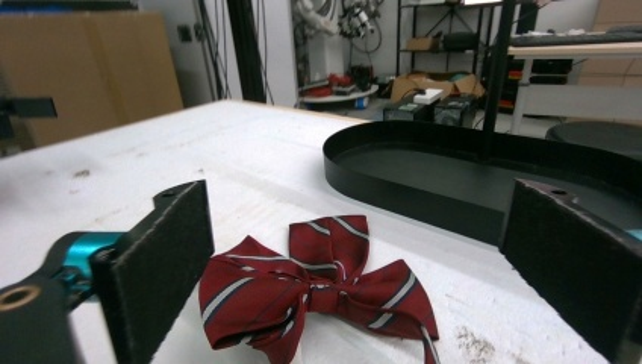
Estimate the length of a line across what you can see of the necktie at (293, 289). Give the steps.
True span ~ 12.3 cm
Endpoints: (200, 289), (421, 289)
Apparent span = 421 - 200 = 221 px
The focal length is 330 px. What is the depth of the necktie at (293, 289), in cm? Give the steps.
Distance = focal length * true span / apparent span = 330 * 12.3 / 221 = 18.4 cm
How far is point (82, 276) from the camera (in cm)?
6.3
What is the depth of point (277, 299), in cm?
16.7
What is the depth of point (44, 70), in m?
1.481
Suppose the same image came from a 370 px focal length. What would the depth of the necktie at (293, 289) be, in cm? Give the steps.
Distance = focal length * true span / apparent span = 370 * 12.3 / 221 = 20.6 cm
